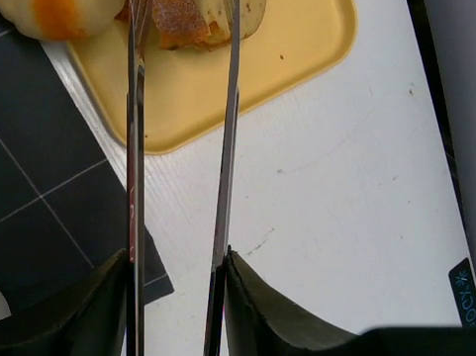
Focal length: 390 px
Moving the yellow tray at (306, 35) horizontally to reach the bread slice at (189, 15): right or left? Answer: left
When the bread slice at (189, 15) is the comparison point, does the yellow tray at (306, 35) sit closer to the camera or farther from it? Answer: farther
